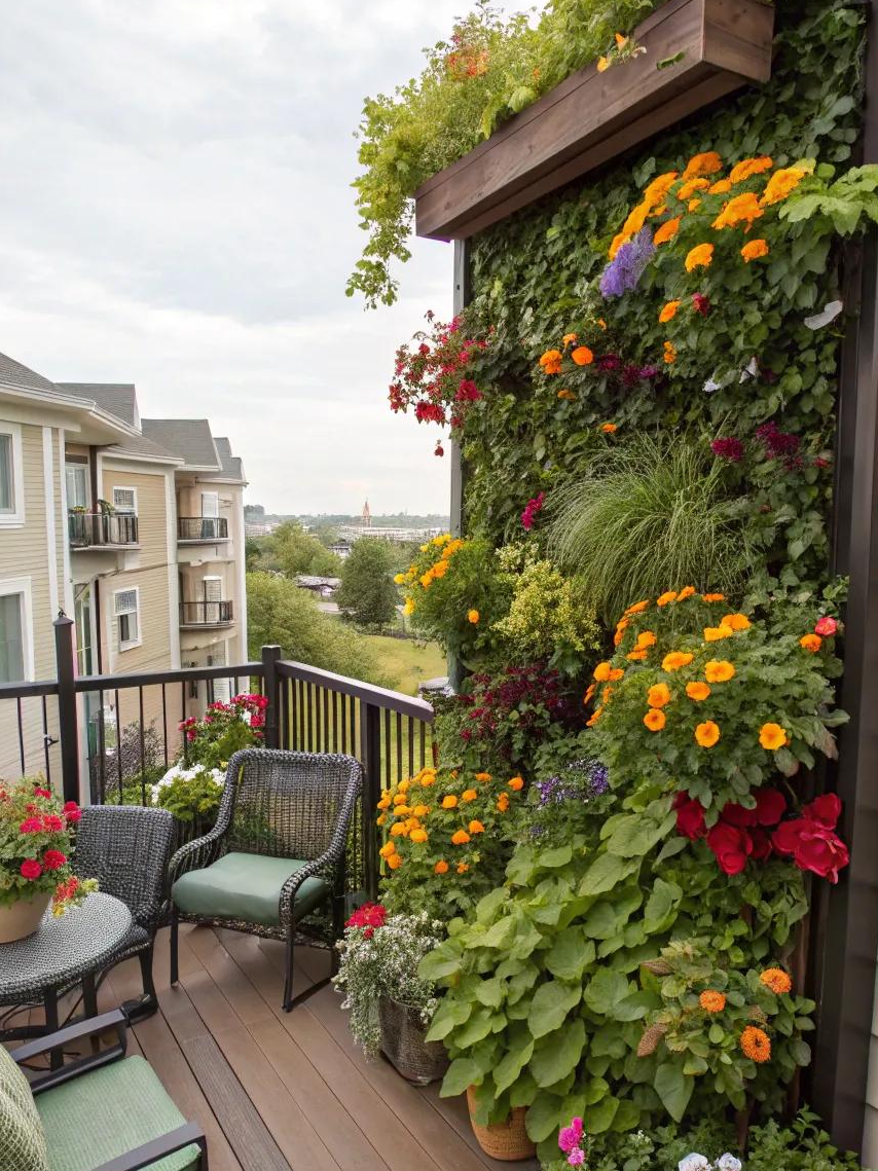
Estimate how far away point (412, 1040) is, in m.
2.34
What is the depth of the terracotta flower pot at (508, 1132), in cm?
205.3
